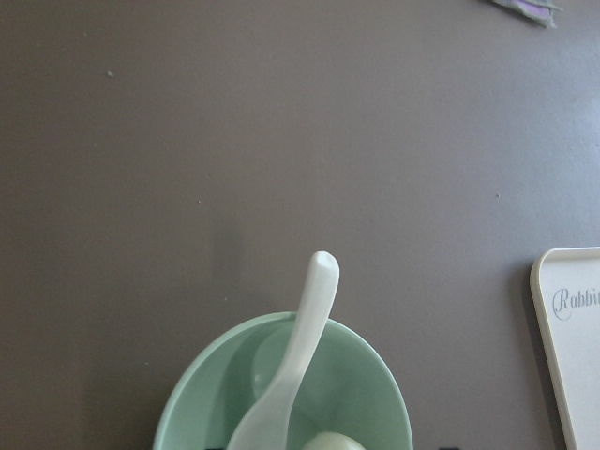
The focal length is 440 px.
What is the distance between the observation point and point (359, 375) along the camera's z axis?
25.8 cm

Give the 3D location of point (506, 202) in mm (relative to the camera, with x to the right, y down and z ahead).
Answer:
(192, -23, 407)

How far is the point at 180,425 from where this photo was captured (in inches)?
8.24

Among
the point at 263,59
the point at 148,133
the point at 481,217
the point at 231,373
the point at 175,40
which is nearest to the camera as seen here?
the point at 231,373

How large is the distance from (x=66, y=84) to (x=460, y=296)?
1.051ft

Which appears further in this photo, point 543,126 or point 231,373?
point 543,126

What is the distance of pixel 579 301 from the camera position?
0.410 meters

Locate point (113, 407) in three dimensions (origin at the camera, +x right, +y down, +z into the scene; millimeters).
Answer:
(-100, 96, 232)

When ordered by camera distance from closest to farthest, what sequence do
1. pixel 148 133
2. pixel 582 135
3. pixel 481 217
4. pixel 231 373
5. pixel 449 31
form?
1. pixel 231 373
2. pixel 148 133
3. pixel 481 217
4. pixel 449 31
5. pixel 582 135

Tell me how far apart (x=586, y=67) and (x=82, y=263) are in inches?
23.62

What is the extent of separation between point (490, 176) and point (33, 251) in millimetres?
370

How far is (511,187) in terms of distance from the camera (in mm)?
416

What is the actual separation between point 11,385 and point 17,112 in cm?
15.1

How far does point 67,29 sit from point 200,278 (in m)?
0.179

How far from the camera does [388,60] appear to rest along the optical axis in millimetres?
390

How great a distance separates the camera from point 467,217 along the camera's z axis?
0.381 metres

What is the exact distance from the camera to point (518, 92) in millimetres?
462

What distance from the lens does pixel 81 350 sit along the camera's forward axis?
0.233m

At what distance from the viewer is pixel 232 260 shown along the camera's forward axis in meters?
0.281

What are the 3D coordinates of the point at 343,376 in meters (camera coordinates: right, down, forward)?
(0.026, 0.089, 0.260)

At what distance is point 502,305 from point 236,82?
28.3cm

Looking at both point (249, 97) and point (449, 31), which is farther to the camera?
point (449, 31)

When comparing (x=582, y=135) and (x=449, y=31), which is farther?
(x=582, y=135)
